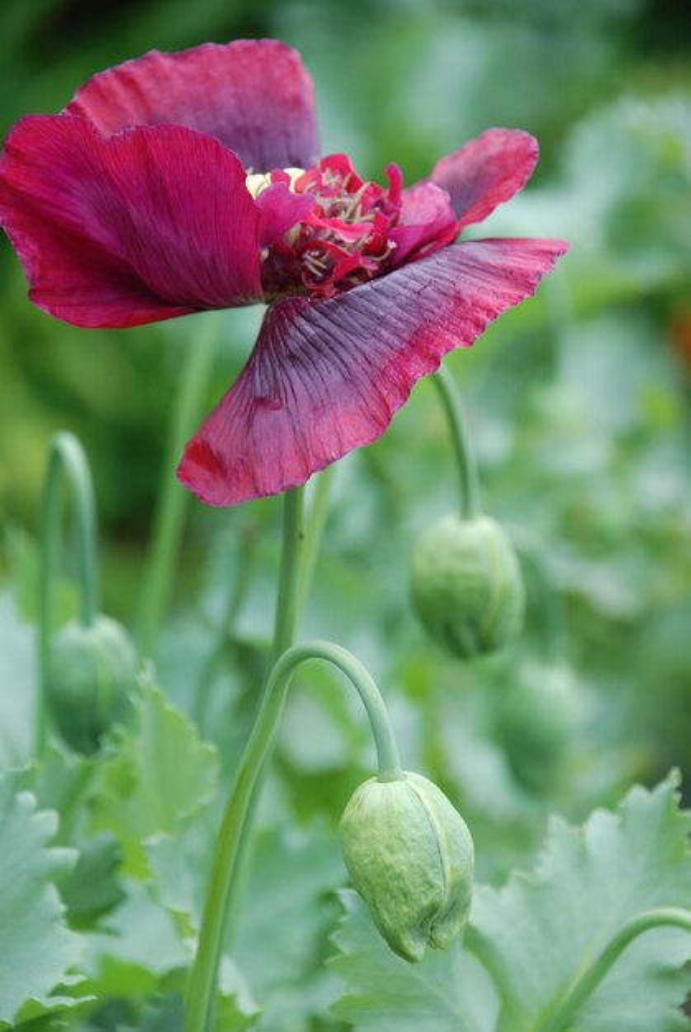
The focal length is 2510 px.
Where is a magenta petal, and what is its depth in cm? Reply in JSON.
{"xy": [350, 365], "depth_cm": 36.5}
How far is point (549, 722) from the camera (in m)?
0.538
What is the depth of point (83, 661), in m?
0.446
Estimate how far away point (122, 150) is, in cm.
36.1
